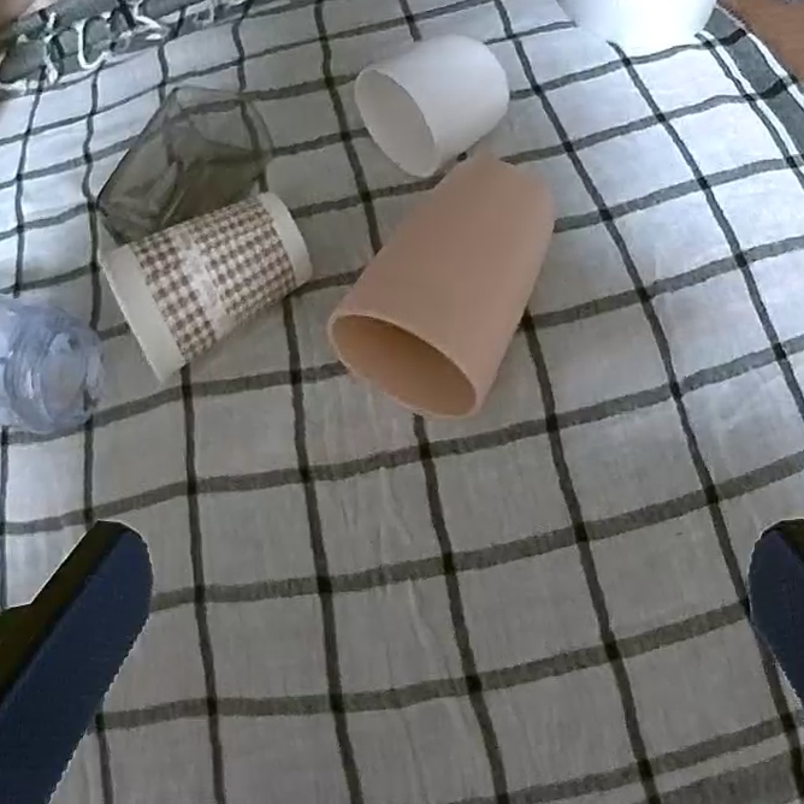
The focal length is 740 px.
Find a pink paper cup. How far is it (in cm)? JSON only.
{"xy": [426, 321], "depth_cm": 29.0}
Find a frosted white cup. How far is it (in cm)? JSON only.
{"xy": [433, 99], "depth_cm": 37.2}
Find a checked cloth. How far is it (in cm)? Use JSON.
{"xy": [433, 664], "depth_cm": 28.6}
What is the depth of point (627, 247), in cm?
37.9
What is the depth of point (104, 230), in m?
0.44
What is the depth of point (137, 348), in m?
0.39
